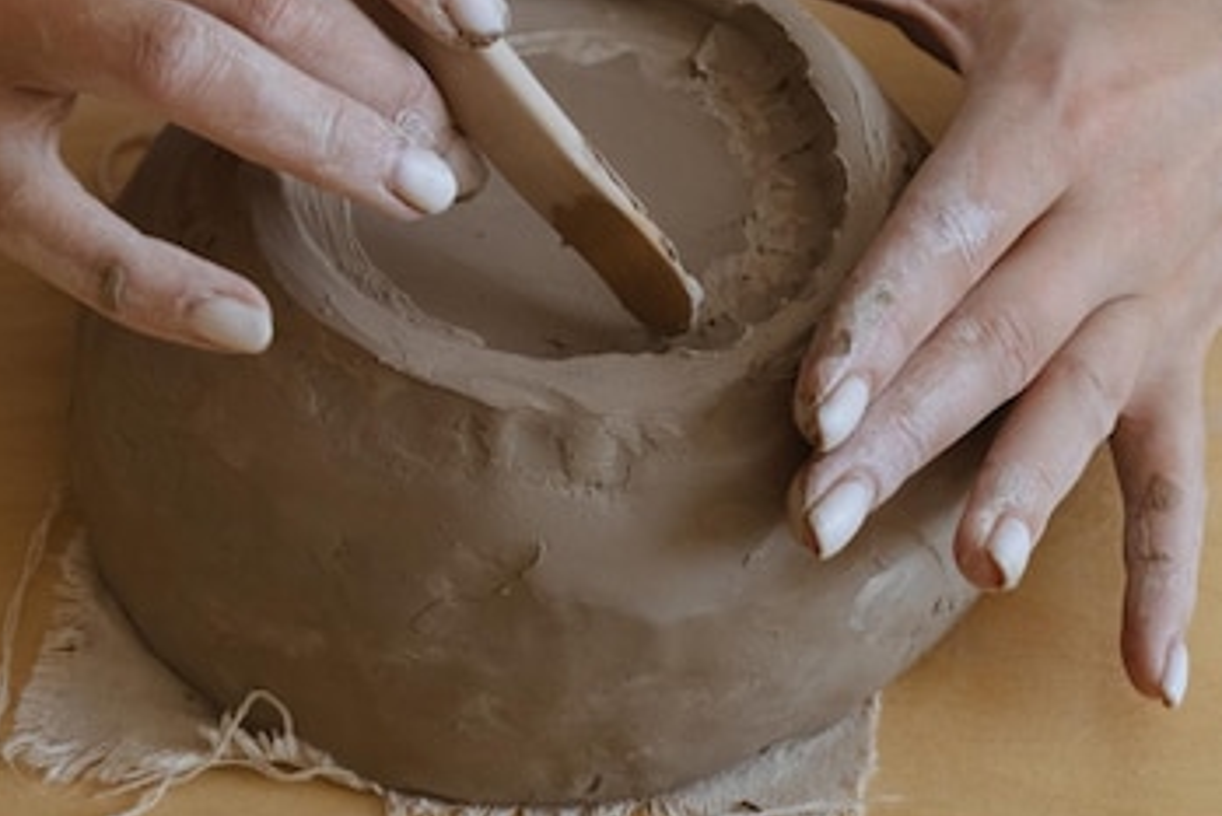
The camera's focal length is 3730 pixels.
> Compute the depth of the beige burlap cloth in camera coordinates.
(1) 0.610 meters
(2) 1.113 meters
1
> Estimate the unfinished clay vessel's real width, not how big it looks in the image.
(1) 0.042 meters
(2) 0.265 meters
(3) 0.077 meters
(4) 0.143 meters
4
